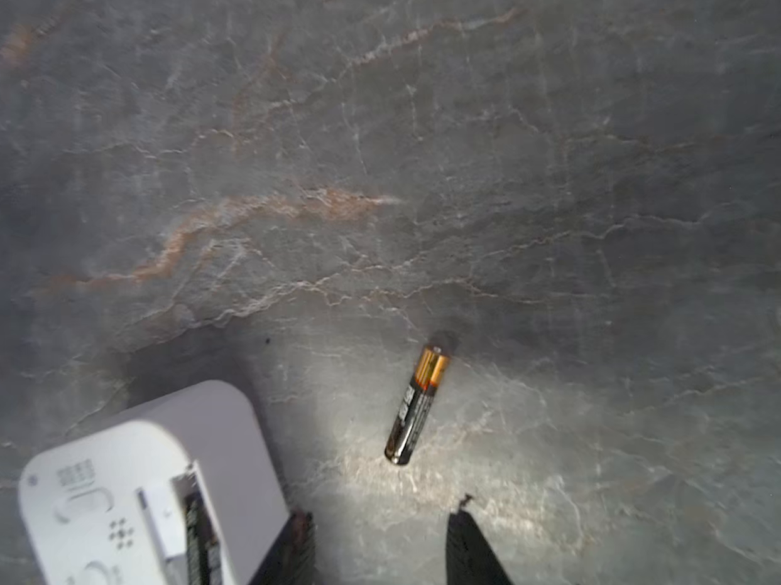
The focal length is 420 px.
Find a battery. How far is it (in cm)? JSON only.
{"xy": [433, 361], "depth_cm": 15.0}
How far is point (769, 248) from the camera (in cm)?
13.2
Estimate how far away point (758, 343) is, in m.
0.135
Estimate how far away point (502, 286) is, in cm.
15.1
